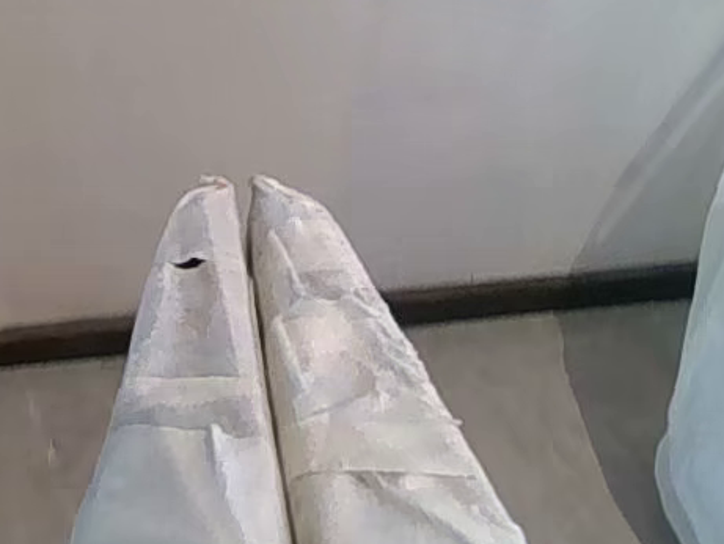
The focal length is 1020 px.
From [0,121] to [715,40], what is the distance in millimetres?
484

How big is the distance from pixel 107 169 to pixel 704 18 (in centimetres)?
41.1

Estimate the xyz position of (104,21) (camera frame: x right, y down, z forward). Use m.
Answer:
(-0.158, -0.153, 0.609)

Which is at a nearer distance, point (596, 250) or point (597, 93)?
point (597, 93)

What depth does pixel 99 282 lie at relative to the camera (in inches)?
31.93

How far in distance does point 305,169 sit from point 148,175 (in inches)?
4.55

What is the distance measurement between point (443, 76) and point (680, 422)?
0.995ft

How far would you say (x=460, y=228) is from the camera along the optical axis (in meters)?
0.860

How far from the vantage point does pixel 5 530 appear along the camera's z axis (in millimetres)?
760

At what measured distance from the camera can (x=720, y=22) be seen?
73.7 cm

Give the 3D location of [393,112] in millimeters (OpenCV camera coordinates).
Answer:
(18, -111, 735)

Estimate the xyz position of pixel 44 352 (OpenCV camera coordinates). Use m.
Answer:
(-0.274, 0.071, 0.854)

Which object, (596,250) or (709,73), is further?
(596,250)

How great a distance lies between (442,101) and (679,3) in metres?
0.159

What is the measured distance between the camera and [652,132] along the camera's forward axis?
0.817 meters

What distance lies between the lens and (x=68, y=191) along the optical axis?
0.717 m

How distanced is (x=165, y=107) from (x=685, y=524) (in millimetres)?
483

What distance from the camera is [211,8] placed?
2.038 feet

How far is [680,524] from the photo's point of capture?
0.826 metres

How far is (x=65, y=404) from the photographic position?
83.8 cm
